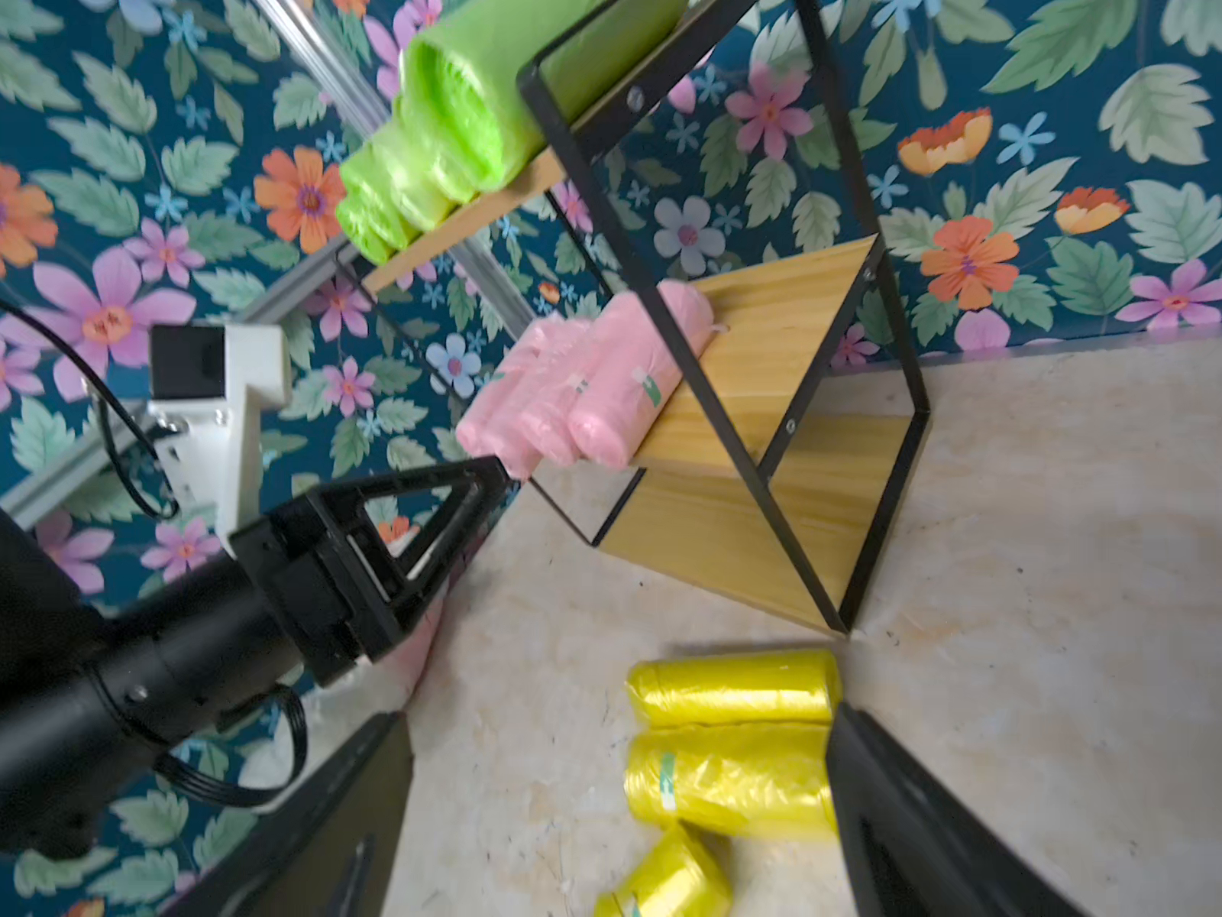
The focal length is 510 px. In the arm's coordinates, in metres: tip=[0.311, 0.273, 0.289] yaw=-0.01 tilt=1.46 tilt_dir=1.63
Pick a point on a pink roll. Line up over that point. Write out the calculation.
Pink roll: pixel (562, 367)
Where the gripper would land: below the picture
Error right in the picture ≈ -0.067 m
Error up in the picture ≈ 0.292 m
Picture right, in the arm's axes = (cos(yaw), sin(yaw)) = (cos(-0.01), sin(-0.01)) = (1.000, -0.010)
Picture up, in the arm's axes = (-sin(yaw), cos(yaw)) = (0.010, 1.000)
Move = error right × picture right + error up × picture up = -0.067 × (1.000, -0.010) + 0.292 × (0.010, 1.000) = (-0.064, 0.293) m
New position = tip + move = (0.311, 0.273) + (-0.064, 0.293) = (0.247, 0.566) m
Length of the move = √((-0.064)² + 0.293²) = 0.300 m
Lined up before the move (within 0.02 m)? 0.300 ≥ 0.02, so no
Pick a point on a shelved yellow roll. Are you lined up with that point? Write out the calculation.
Shelved yellow roll: pixel (680, 883)
Where the gripper would land: below the picture
Error right in the picture ≈ -0.100 m
Error up in the picture ≈ 0.057 m
Picture right, in the arm's axes = (cos(yaw), sin(yaw)) = (cos(-0.01), sin(-0.01)) = (1.000, -0.010)
Picture up, in the arm's axes = (-sin(yaw), cos(yaw)) = (0.010, 1.000)
Move = error right × picture right + error up × picture up = -0.100 × (1.000, -0.010) + 0.057 × (0.010, 1.000) = (-0.099, 0.058) m
New position = tip + move = (0.311, 0.273) + (-0.099, 0.058) = (0.212, 0.331) m
Length of the move = √((-0.099)² + 0.058²) = 0.115 m
Lined up (within 0.02 m)? 0.115 ≥ 0.02, so no
